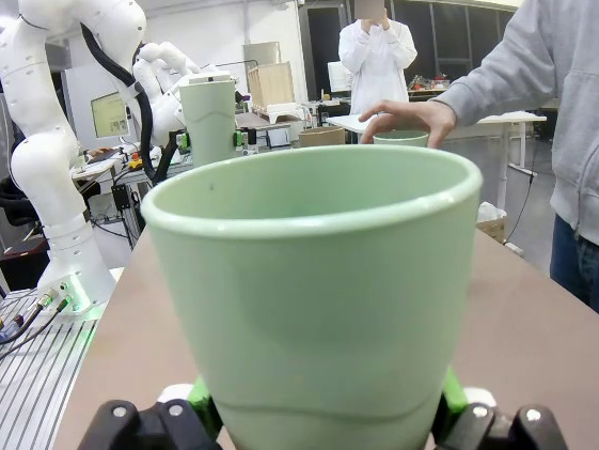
The point at (186, 306) and the point at (121, 339) differ in depth, and the closer of them is the point at (186, 306).
Along the camera's viewing axis, the point at (73, 446) is 273 mm out.
The range from the camera to the point at (218, 394) is 89 mm.
Ranking the point at (40, 247) and the point at (313, 40) by depth, the farther comes out as the point at (313, 40).
The camera is separated from the point at (200, 3) by 4771 mm.
